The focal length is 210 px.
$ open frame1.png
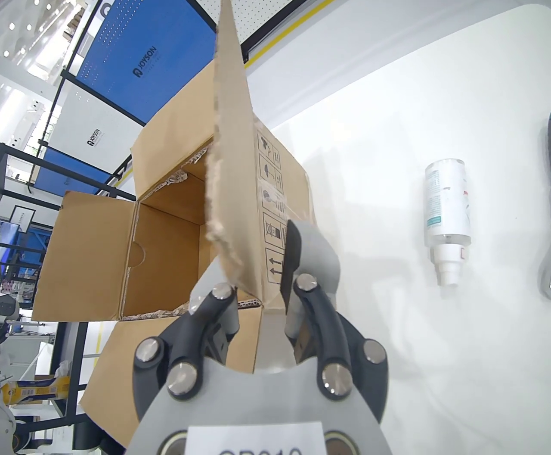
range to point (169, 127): 36.1 centimeters
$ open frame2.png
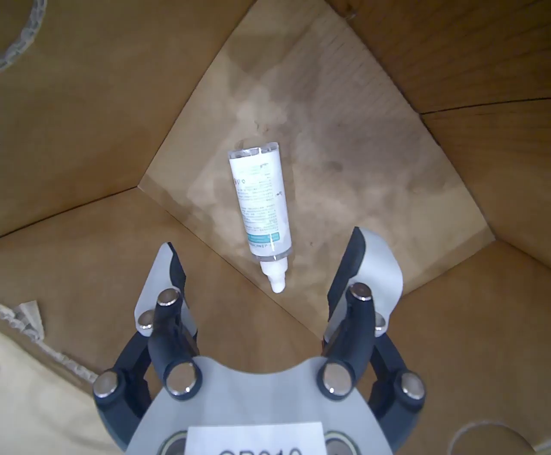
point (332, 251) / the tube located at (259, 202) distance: 10.0 centimeters
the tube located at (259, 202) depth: 16.4 centimeters
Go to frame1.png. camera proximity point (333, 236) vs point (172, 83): Point (333, 236)
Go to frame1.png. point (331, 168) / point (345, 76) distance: 126.5 centimeters
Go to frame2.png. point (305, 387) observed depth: 5.8 centimeters
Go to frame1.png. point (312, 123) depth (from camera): 40.0 centimeters
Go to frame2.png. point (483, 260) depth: 17.6 centimeters
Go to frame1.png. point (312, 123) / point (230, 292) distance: 40.0 centimeters
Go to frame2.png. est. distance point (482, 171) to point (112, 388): 22.3 centimeters
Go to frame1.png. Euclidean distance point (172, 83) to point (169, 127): 250.8 centimeters
